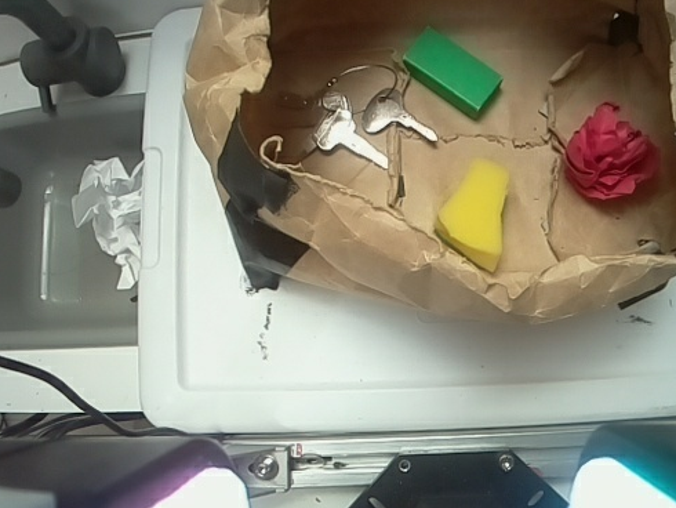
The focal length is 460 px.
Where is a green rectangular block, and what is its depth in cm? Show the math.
Position in the image: (462, 79)
Edges: (413, 45), (490, 99)
Size in the image = √((490 - 413)² + (99 - 45)²) = 94 px
Physical size ≈ 6.1 cm
Depth = focal length × physical size / size in the image = 460 × 6.1 / 94 = 29.9 cm
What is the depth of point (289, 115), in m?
0.297
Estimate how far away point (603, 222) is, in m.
0.288
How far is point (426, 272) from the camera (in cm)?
17.2
